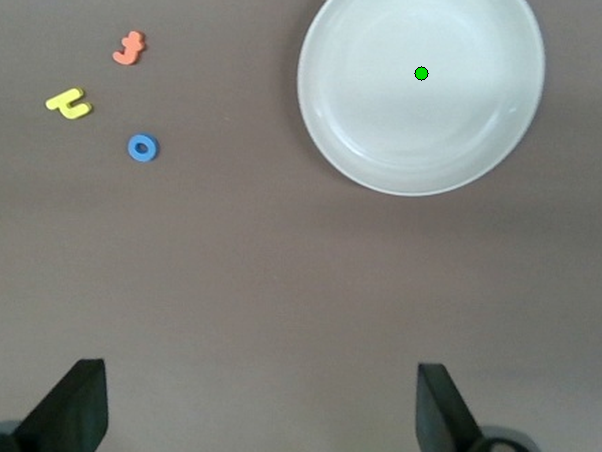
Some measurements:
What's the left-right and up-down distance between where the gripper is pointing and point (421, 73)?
right: 115 millimetres, up: 119 millimetres
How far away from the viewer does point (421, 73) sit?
448 millimetres
